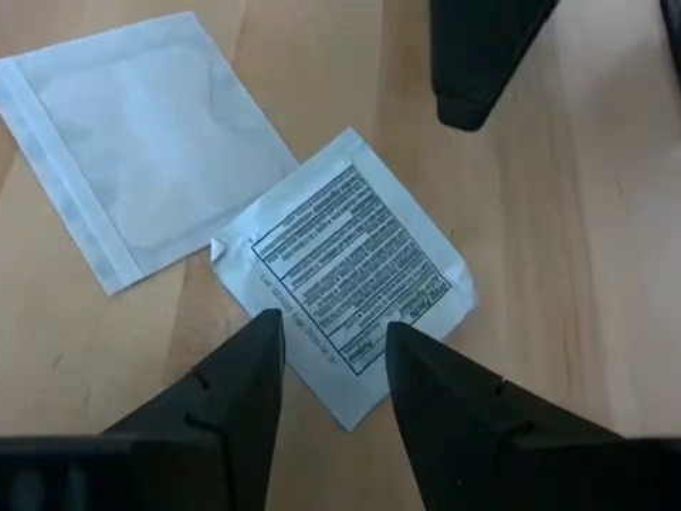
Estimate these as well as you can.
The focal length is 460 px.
Prompt: Depth estimate for the printed packet near [349, 270], please.
Response: ~0.118 metres

Prompt: Grasp planning: width of the plain white packet near [138, 135]?
Response: ~0.059 metres

